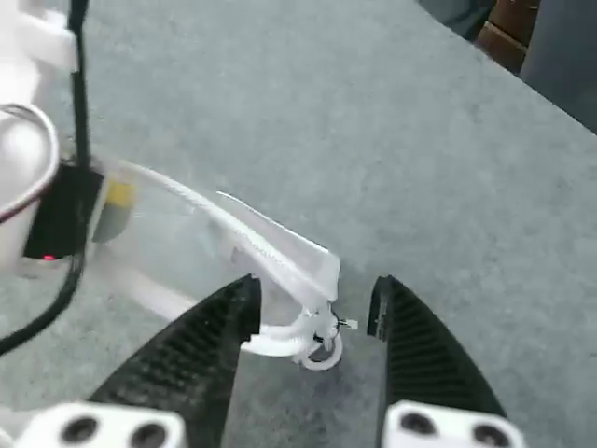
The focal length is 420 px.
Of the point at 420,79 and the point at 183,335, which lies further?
the point at 420,79

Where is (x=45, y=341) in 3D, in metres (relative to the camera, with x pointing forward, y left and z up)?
(0.329, 0.192, -0.094)

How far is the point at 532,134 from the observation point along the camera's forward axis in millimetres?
395

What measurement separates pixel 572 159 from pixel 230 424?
1.214ft

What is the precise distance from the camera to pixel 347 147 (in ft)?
1.275

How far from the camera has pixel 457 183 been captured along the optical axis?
1.239ft

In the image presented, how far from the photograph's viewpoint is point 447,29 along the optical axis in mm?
435

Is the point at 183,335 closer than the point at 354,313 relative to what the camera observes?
Yes

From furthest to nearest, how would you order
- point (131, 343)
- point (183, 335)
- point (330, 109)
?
point (330, 109), point (131, 343), point (183, 335)

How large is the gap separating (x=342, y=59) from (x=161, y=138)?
0.192 metres

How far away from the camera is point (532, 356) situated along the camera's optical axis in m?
0.329

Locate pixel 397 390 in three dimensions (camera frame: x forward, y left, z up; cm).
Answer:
(8.4, -2.0, -3.4)

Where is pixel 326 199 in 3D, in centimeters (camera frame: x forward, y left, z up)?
(37.1, -2.8, 1.8)

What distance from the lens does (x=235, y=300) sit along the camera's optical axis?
0.119 metres

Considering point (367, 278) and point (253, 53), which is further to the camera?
point (253, 53)

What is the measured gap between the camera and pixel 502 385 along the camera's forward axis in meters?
0.322

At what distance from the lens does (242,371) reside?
323 millimetres

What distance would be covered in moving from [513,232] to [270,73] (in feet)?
0.870

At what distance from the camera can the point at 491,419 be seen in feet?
0.243

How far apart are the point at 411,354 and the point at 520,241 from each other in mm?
313

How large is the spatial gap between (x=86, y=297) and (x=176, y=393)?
294 millimetres

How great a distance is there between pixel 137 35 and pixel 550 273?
1.446 ft

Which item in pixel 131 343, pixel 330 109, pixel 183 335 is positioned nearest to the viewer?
pixel 183 335
